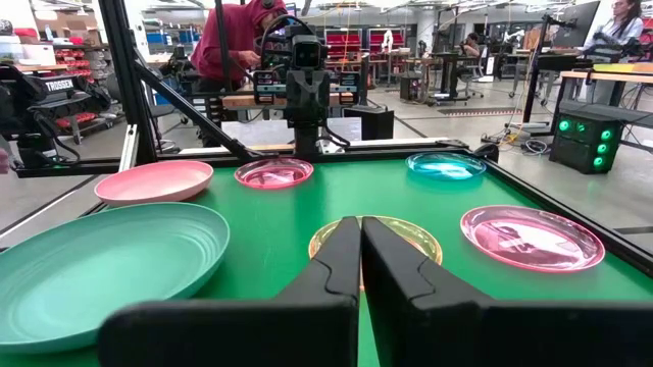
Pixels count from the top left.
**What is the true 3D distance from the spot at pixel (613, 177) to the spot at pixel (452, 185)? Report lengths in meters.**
3.09 m

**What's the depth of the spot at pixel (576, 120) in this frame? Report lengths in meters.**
2.95 m

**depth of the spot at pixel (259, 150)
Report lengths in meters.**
0.81 m

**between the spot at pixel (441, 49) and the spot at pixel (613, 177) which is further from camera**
the spot at pixel (441, 49)

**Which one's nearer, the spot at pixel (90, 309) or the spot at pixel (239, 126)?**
the spot at pixel (90, 309)

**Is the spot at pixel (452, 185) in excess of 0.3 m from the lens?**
yes

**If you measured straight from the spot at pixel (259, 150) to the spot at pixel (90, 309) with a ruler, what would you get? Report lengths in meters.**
0.53 m

